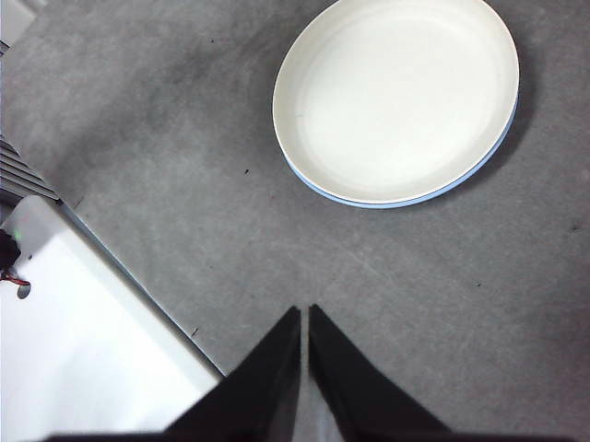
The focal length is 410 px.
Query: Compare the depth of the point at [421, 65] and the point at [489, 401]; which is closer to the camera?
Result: The point at [489, 401], I think.
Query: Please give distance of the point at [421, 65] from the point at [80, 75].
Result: Somewhere around 43.5 cm.
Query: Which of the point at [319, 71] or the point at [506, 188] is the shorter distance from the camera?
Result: I'd say the point at [506, 188].
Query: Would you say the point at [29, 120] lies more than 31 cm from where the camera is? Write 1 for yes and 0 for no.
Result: 1
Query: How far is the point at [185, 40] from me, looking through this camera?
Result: Maybe 49.6 cm.
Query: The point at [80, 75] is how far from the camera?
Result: 54.5 cm.
